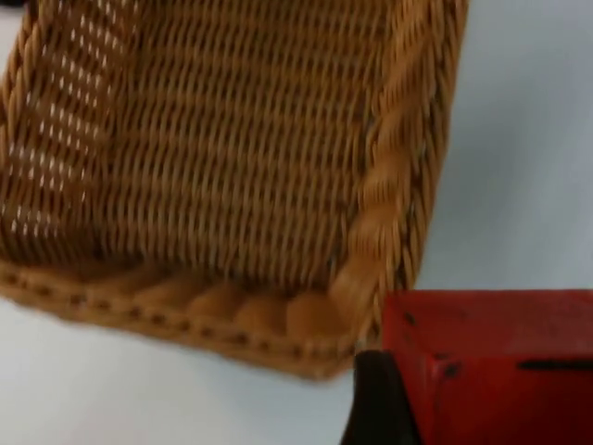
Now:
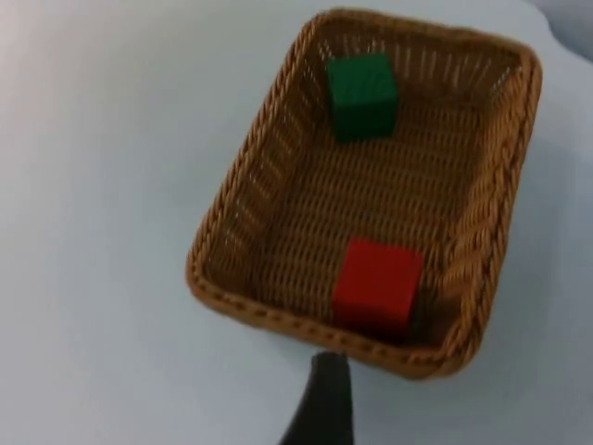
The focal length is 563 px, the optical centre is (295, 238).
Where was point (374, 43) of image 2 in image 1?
out of view
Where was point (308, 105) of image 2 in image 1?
out of view
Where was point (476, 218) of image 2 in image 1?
[406, 86]
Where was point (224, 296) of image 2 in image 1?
[20, 275]
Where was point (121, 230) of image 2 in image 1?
out of view
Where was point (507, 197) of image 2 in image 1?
[449, 47]
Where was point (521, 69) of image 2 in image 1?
out of view
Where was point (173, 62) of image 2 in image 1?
out of view
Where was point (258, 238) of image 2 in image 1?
[93, 153]
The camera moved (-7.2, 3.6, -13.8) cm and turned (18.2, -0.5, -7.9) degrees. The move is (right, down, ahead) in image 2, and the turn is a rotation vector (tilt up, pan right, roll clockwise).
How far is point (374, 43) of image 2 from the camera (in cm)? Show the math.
Same point in image 1: out of view, so can't triangulate
Depth by eye ~ 48.0 cm
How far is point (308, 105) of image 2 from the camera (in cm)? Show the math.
Same point in image 1: out of view, so can't triangulate
Depth by eye ~ 47.4 cm
